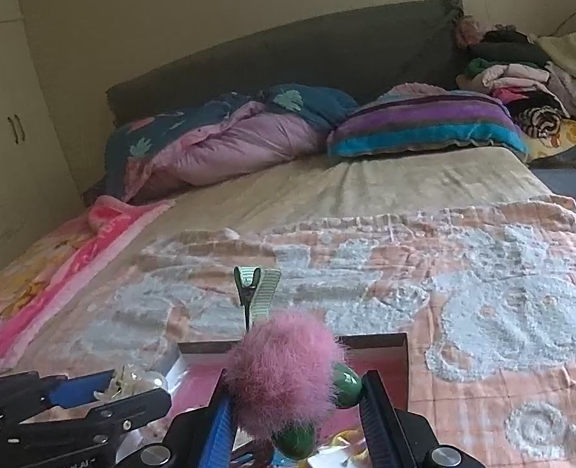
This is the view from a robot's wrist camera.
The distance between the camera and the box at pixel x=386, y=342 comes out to 402 mm.
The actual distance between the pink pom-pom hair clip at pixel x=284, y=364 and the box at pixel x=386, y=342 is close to 324 mm.
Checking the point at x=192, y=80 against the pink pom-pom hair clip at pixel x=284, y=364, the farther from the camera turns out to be the point at x=192, y=80.
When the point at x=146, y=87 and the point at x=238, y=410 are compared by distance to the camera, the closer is the point at x=238, y=410.
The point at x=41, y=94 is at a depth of 2489 mm.
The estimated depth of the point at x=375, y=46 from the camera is 1832 mm.
